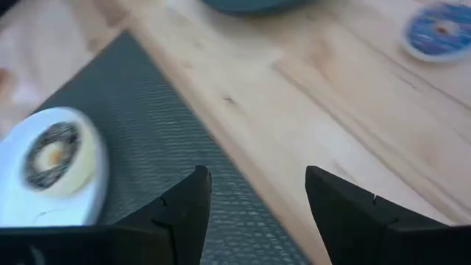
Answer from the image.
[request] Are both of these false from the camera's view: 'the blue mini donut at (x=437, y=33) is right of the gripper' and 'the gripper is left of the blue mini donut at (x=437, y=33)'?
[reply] No.
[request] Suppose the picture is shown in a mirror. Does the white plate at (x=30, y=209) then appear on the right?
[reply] Yes.
